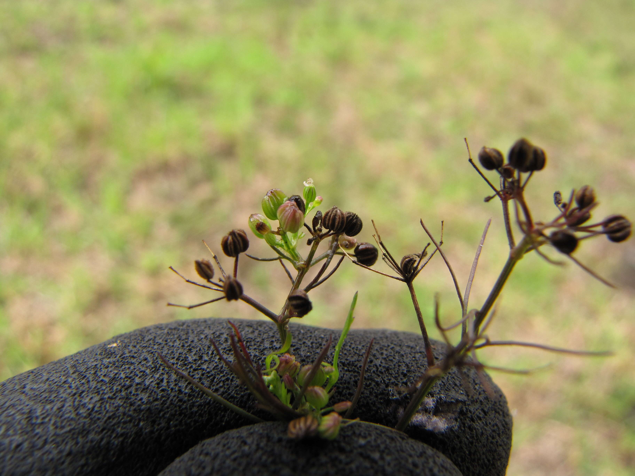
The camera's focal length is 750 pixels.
Can you tell how much farther the camera is from pixel <408, 354> than from the slender stem near <545, 348>? I need it in inches.
=> 0.8
I'd like the distance from the camera to the plant specimen. I need it in inches.
=> 2.3
How far is the green stem near <502, 279> away from the plant specimen near <337, 233>? I need it in inches.
=> 0.5
How far is the green stem near <502, 279> from where the picture was taken? I need it in inches.
=> 2.1
I'd like the distance from the camera to pixel <168, 385>. I need it in inches.
=> 2.5
Based on this photo, what's the distance between the slender stem near <545, 348> and pixel <212, 338>? I need it in inches.
=> 1.2
